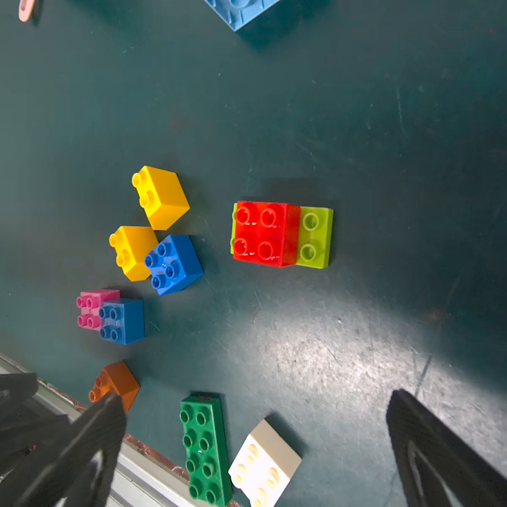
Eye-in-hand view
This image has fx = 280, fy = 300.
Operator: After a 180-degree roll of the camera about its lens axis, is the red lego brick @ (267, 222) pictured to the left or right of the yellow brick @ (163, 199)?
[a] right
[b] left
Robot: [b]
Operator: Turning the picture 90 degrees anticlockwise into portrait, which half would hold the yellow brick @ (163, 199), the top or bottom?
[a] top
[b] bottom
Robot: [b]
